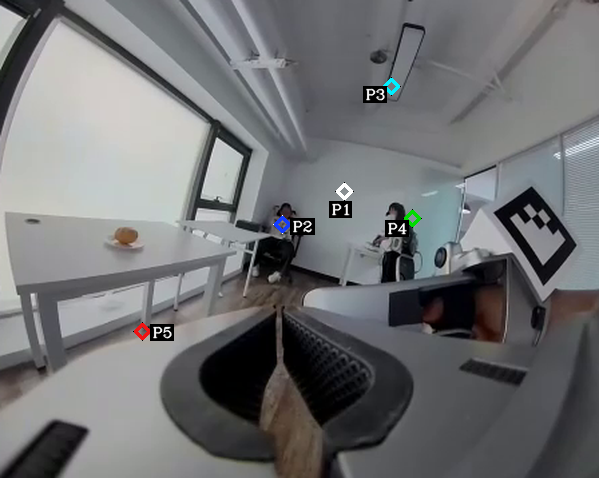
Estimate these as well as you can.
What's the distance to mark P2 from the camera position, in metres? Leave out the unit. 2.9
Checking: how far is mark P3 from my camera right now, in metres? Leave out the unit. 1.3
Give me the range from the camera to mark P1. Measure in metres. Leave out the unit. 3.0
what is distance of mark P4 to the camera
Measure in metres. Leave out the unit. 2.8
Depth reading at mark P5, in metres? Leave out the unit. 1.1
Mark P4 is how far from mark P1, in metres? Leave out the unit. 1.1
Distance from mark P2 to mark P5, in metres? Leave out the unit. 2.2
